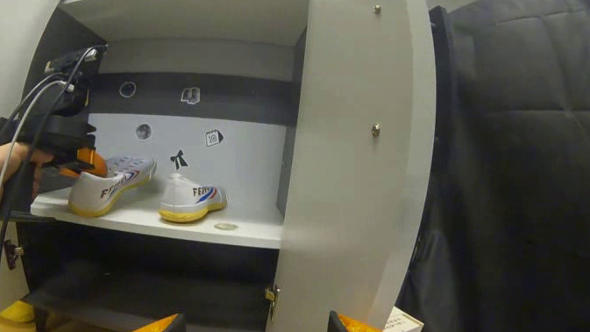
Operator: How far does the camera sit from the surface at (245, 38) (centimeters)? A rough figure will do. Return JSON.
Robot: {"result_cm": 58}
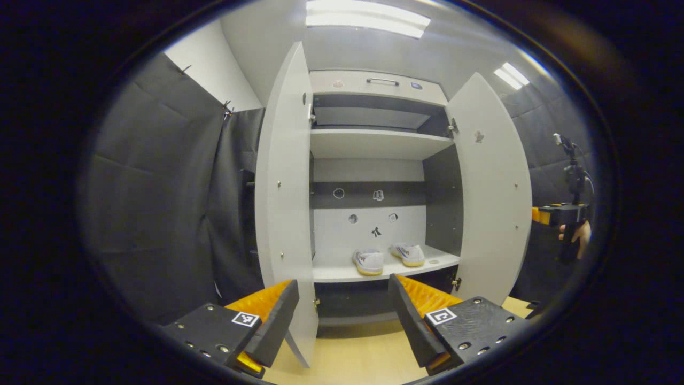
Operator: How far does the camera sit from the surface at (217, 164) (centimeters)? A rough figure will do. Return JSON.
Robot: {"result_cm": 96}
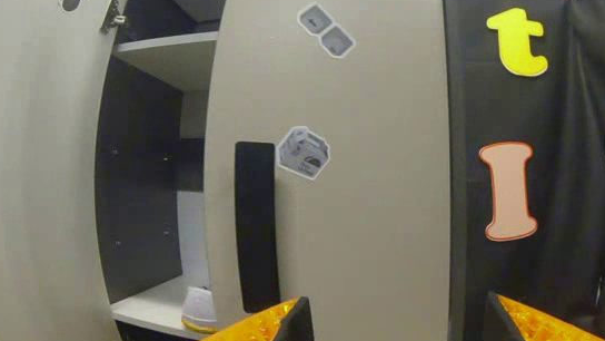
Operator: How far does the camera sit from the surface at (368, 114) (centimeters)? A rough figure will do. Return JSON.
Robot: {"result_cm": 36}
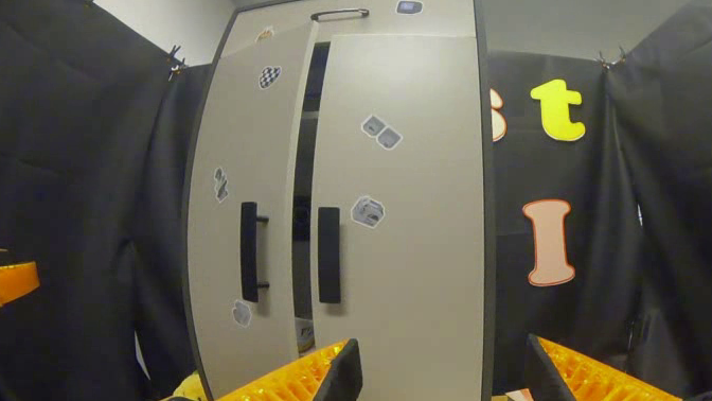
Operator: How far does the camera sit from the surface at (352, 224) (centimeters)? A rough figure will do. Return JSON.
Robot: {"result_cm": 46}
